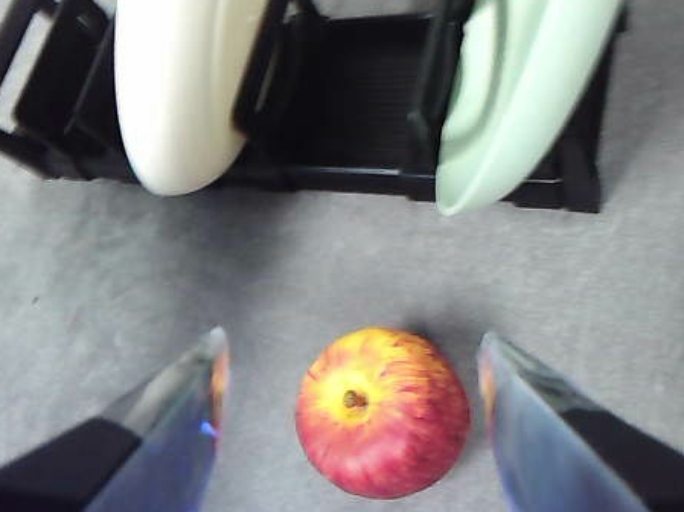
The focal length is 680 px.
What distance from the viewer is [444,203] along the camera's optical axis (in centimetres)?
30.8

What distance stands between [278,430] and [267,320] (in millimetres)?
61

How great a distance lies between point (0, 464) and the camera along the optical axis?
0.440 m

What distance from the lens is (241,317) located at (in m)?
0.400

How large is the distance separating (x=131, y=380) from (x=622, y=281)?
0.923ft

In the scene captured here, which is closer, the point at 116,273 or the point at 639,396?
the point at 639,396

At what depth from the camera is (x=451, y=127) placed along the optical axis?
0.363 meters

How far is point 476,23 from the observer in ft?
1.230

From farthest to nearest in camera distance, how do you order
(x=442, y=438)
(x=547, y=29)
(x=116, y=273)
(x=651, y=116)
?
(x=116, y=273) → (x=651, y=116) → (x=442, y=438) → (x=547, y=29)

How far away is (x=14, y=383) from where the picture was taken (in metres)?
0.457

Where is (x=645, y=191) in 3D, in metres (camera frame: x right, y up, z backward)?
(0.145, 0.031, -0.326)

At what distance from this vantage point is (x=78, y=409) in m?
0.428

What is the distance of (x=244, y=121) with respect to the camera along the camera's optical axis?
0.357 metres

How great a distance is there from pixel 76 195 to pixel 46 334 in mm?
100

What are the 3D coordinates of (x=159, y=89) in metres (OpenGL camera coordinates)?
(-0.075, 0.069, -0.282)

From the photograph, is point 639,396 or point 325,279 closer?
point 639,396

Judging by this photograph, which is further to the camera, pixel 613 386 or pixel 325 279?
pixel 325 279

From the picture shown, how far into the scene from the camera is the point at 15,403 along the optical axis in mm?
451

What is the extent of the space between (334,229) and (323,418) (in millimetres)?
132

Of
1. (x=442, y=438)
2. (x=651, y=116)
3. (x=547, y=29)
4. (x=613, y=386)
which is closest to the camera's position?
(x=547, y=29)

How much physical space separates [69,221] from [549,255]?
0.332 m

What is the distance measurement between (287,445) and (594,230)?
7.47 inches

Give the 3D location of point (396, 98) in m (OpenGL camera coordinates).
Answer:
(0.032, 0.094, -0.402)
